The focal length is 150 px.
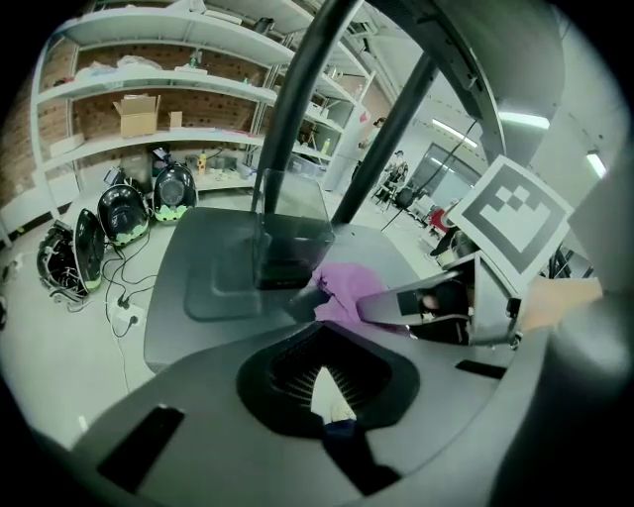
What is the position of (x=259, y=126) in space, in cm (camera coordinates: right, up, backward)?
(-75.8, 156.3, -147.4)

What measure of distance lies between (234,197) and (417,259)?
2.579 metres

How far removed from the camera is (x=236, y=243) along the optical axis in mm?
189

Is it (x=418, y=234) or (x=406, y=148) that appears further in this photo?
(x=406, y=148)

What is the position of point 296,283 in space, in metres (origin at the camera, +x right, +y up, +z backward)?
(-0.027, -0.039, -0.172)

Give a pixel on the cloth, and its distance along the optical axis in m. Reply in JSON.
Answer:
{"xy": [347, 292], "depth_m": 0.162}

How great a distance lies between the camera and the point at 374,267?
0.278 meters

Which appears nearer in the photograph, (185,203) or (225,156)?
(185,203)

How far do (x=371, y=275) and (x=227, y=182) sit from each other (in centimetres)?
156.3

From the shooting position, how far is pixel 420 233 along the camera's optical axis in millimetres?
3382

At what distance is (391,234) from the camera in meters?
2.387

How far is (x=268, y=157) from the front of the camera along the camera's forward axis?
0.691 feet

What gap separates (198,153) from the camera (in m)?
1.248

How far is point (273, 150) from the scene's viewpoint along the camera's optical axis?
20.3 centimetres

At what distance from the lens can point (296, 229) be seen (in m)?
0.128

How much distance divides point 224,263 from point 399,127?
0.386 metres

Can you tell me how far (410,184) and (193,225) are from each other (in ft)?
20.912

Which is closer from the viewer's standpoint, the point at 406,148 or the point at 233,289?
the point at 233,289
